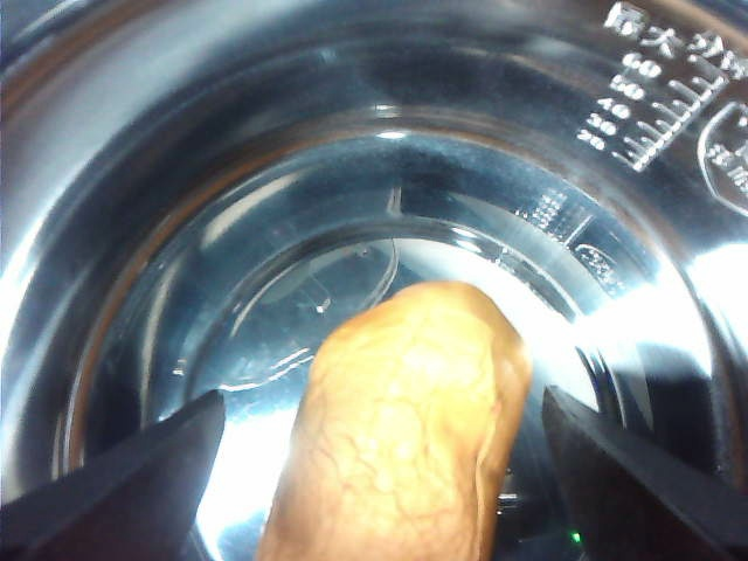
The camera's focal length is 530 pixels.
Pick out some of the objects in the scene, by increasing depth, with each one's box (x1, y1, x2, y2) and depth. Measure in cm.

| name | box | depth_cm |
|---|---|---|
| brown bread roll | [257, 282, 531, 561] | 10.0 |
| stainless steel pot | [1, 0, 748, 561] | 15.5 |

